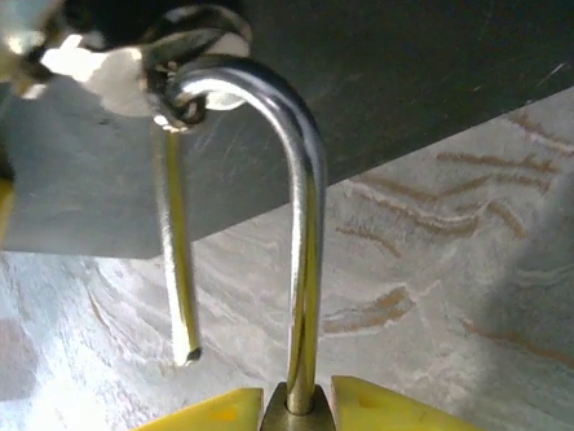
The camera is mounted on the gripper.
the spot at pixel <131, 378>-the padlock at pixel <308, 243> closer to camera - The padlock at pixel <308, 243>.
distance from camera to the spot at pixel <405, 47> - 7 centimetres.
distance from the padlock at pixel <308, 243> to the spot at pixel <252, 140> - 3 centimetres.
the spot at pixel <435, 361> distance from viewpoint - 9 centimetres.
